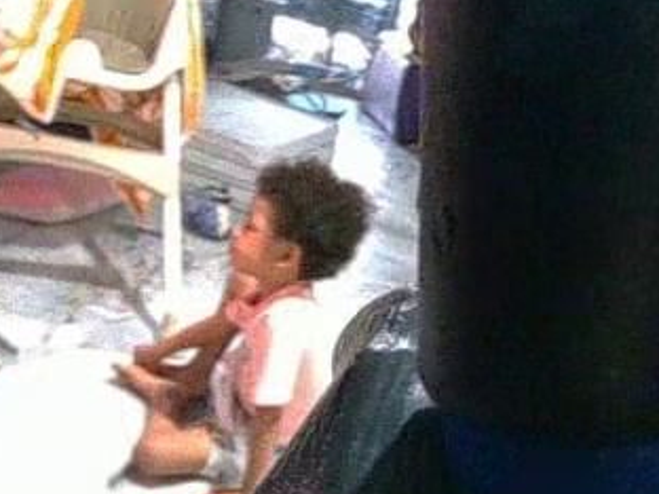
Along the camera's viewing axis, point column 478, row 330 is 58 mm out.
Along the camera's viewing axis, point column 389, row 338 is 73 mm out.
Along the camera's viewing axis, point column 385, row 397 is 66 mm out.
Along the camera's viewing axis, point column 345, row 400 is 68 mm out.
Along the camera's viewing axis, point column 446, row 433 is 62 mm out.
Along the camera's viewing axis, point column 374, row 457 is 61 mm out.
